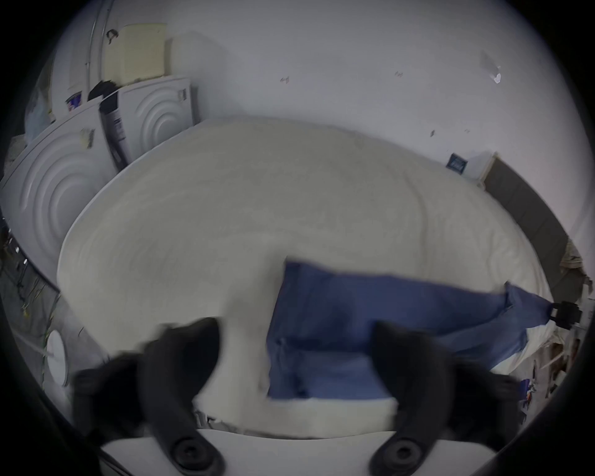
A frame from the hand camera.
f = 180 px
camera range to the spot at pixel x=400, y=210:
36.2 cm
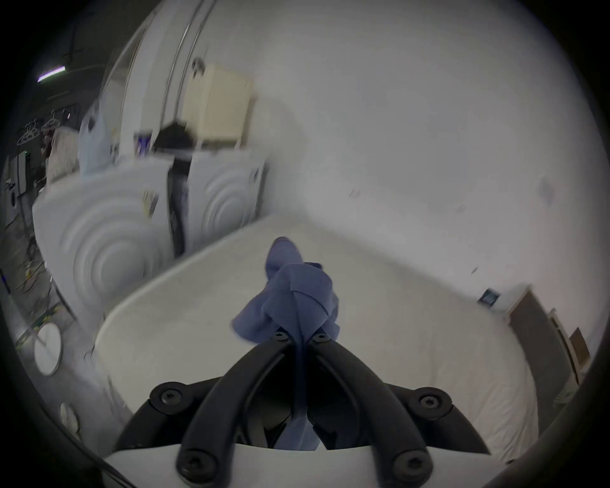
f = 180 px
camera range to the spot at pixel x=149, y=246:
54.6 cm
